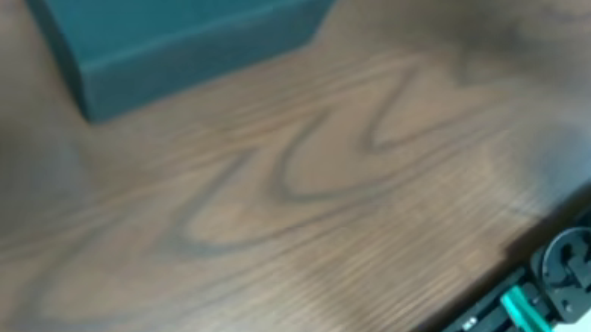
Guess how far the spot at pixel (561, 65) is from the lens.
The z-distance from the camera to the spot at pixel (561, 65) is 56.4 centimetres.

What's the as-the-crow-flies distance from the spot at pixel (220, 288) to the spot at pixel (144, 173)?
Going straight from the spot at pixel (220, 288) to the spot at pixel (144, 173) covers 10.5 centimetres.

I want the one farther from the camera, the spot at pixel (220, 288) or the spot at pixel (541, 35).
Of the spot at pixel (220, 288) and the spot at pixel (541, 35), the one with the larger depth is the spot at pixel (541, 35).

What's the camera's distance to the spot at pixel (493, 123)?
From where the picture was taken, the spot at pixel (493, 123) is about 50.4 centimetres away.

Taking depth into account, what's the distance between the spot at pixel (328, 176) and the spot at pixel (561, 65)?
Straight-line distance, the spot at pixel (328, 176) to the spot at pixel (561, 65): 32.4 centimetres.

depth of the spot at pixel (149, 250)
In this image, the depth of the spot at pixel (149, 250) is roughly 35.4 centimetres.

how far the spot at pixel (541, 35) from the spot at pixel (149, 250)
The direct distance between the spot at pixel (541, 35) and the spot at pixel (149, 250) works out to 48.3 centimetres.

